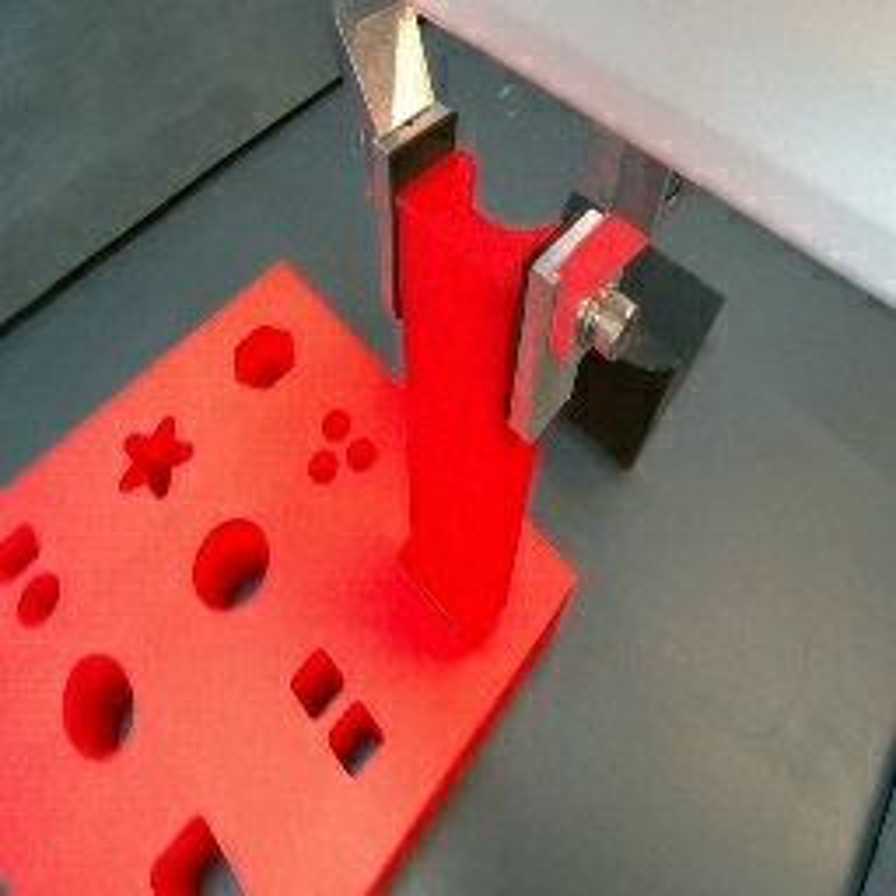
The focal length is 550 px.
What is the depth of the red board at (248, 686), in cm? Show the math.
Real size: about 22.7 cm
Edges: (39, 462), (402, 851)
Size in pixels = sqrt((402 - 39)^2 + (851 - 462)^2) = 532 px
Depth = focal length * real size / size in pixels = 550 * 22.7 / 532 = 23.5 cm
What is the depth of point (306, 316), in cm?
31.6
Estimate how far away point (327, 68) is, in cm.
49.7
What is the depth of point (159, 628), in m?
0.241
